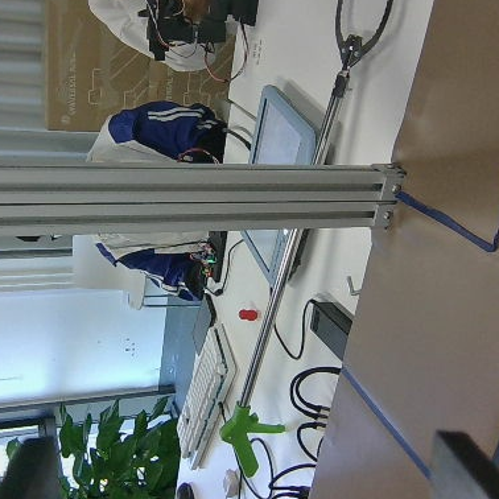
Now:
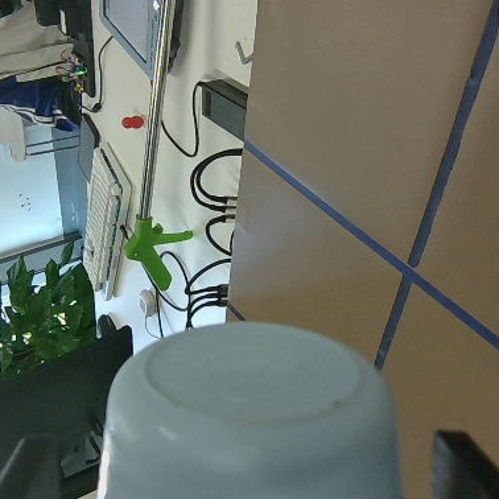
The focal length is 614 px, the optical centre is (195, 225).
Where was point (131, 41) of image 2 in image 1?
[259, 250]
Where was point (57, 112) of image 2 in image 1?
[181, 284]
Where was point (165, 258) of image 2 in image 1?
[255, 445]
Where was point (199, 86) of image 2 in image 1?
[311, 303]
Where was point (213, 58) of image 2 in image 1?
[326, 282]
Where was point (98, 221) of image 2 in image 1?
[199, 392]
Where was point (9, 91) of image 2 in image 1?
[146, 260]
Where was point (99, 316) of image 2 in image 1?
[181, 483]
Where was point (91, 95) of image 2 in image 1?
[216, 281]
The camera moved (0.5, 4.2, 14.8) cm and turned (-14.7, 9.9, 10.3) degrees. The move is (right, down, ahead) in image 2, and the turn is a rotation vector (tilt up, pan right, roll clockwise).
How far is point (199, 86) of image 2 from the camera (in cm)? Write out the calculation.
Same point in image 1: (311, 303)
Lens distortion: small
Corrected for the turn = (311, 303) rotated by (14.7, -9.9, -10.3) degrees = (202, 133)
Shift in y = 133 − 86 = 47 px
Pixels from centre = 133 − 225 = -92 px
Depth = (focal length × move down − pixels from centre × move ahead) ÷ shift = (614 × 4.2 − (-92) × 14.8) ÷ 47 = (2578.8 − (-1361.6)) ÷ 47 = 3940.4 ÷ 47 = 83.8 cm
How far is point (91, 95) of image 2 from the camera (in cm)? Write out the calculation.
Same point in image 1: (216, 281)
Lens distortion: small
Corrected for the turn = (216, 281) rotated by (14.7, -9.9, -10.3) degrees = (104, 128)
Shift in y = 128 − 95 = 33 px
Pixels from centre = 128 − 225 = -97 px
Depth = (focal length × move down − pixels from centre × move ahead) ÷ shift = (614 × 4.2 − (-97) × 14.8) ÷ 33 = (2578.8 − (-1435.6)) ÷ 33 = 4014.4 ÷ 33 = 121.6 cm
